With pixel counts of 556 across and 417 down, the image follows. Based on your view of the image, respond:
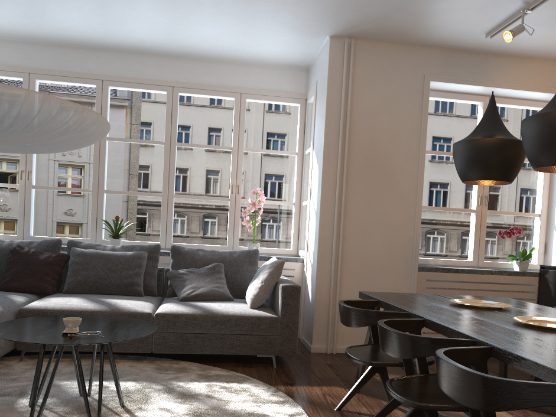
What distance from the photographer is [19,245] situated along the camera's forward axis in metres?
4.54

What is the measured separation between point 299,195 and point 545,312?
3.05 meters

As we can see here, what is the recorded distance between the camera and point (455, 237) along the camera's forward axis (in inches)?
1965

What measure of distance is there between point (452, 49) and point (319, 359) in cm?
301

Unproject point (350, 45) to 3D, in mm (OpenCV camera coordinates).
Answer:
(640, -1423, 4729)

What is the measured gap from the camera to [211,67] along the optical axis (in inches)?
217

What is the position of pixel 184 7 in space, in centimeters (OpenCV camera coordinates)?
(-74, -158, 430)

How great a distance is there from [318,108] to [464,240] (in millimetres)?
48174

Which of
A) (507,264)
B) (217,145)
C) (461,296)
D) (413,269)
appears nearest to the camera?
(461,296)

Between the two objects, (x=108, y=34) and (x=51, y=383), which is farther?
(x=108, y=34)

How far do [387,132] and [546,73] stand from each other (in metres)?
1.64

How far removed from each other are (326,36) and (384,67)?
582 mm

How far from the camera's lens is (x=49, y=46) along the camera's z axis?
5308mm

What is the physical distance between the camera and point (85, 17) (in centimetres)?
462

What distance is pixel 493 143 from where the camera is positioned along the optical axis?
2.93 m

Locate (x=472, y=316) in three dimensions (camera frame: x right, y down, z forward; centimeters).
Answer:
(98, 54, 260)

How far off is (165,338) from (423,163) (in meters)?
2.72

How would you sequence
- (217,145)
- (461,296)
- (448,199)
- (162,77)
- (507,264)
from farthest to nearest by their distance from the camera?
1. (217,145)
2. (448,199)
3. (162,77)
4. (507,264)
5. (461,296)

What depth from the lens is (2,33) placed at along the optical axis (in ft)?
16.8

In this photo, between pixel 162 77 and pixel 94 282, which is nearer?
pixel 94 282

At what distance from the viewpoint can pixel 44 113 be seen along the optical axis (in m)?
2.59

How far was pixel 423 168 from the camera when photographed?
188 inches
